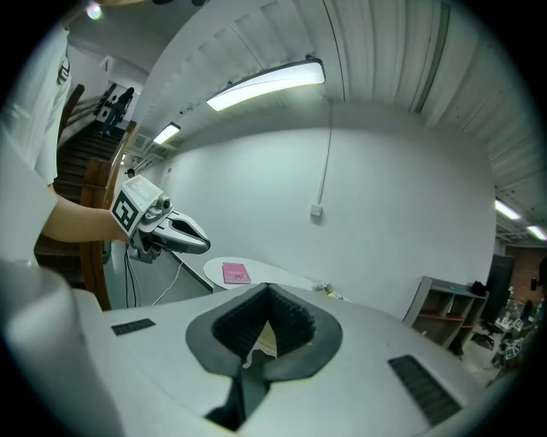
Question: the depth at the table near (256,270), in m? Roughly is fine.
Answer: About 1.0 metres.

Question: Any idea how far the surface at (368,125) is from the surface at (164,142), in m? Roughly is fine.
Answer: About 3.7 metres.

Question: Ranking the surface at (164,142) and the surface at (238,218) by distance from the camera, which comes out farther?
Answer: The surface at (164,142).

